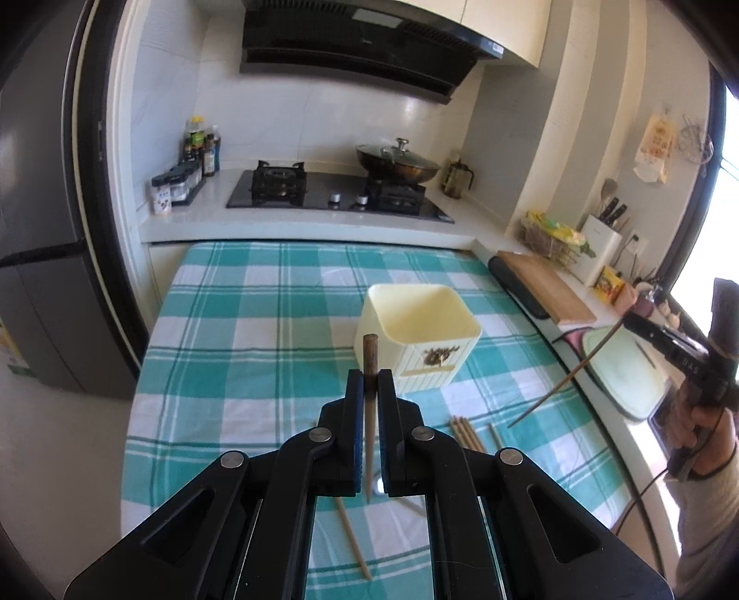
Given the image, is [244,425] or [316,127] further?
[316,127]

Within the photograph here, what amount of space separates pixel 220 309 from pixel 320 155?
904 millimetres

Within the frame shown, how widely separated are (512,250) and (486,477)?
96.2cm

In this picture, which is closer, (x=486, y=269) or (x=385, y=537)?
(x=385, y=537)

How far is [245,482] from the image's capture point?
0.201 feet

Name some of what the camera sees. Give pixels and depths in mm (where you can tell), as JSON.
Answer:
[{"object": "cream utensil holder", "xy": [418, 341]}, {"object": "lone pale chopstick", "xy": [352, 539], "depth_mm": 252}, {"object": "single brown chopstick", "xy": [369, 406]}, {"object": "table", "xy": [240, 332], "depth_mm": 465}, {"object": "spoon", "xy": [380, 485]}]

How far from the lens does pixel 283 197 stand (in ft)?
2.68

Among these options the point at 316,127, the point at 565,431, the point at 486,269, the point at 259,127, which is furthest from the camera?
the point at 316,127

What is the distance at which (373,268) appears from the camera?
70.7 centimetres

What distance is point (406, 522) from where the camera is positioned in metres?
0.28

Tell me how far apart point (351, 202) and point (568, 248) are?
0.81 metres

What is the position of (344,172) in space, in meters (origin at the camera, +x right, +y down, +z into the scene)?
(-0.099, -0.595, 1.175)

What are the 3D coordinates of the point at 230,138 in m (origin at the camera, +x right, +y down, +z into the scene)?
(-0.564, -0.693, 0.934)

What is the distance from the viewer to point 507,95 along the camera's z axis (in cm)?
85.6

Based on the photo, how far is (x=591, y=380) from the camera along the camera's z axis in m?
0.46

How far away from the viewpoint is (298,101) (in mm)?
920

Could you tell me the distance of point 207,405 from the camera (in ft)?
1.13

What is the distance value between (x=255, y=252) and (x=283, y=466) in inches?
26.25
